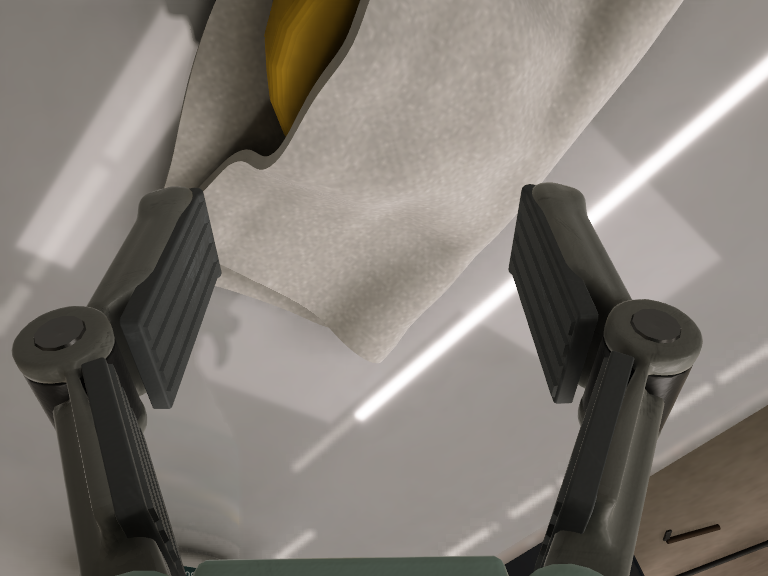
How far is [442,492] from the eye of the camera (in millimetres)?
409

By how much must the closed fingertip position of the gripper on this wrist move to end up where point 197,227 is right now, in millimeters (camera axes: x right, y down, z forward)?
(-36, -5, -6)

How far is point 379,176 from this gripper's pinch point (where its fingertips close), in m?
0.056

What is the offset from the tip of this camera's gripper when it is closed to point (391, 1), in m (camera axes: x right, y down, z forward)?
(0.006, -0.062, 0.012)

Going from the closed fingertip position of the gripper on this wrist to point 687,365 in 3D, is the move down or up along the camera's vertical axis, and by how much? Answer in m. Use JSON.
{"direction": "down", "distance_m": 0.021}

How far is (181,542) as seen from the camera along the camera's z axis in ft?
1.269

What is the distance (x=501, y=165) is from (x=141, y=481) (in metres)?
0.154

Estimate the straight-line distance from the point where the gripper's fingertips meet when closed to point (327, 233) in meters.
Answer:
0.100

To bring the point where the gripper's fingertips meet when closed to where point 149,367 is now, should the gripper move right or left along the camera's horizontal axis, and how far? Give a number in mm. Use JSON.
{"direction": "left", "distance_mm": 38}

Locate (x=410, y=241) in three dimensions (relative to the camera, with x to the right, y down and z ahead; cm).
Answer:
(1.1, -1.9, 24.2)

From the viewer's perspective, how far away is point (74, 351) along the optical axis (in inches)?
3.72

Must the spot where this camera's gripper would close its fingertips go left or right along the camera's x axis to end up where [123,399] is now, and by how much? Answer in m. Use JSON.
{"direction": "left", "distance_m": 0.035}

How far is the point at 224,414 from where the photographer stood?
310mm

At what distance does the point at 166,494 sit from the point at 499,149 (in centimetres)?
27.9

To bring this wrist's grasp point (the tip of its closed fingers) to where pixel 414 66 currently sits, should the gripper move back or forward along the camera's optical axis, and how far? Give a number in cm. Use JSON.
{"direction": "forward", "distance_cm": 2.4}

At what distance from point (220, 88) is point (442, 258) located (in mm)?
107

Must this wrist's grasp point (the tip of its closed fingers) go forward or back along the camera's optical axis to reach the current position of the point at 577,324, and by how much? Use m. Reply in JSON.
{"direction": "back", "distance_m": 0.033}

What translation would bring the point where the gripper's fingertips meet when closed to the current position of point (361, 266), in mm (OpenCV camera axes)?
(-5, -1, 112)

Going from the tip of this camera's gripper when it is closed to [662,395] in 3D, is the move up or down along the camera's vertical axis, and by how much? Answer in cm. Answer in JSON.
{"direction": "down", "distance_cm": 2.6}

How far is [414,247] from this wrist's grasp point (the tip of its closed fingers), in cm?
11.0
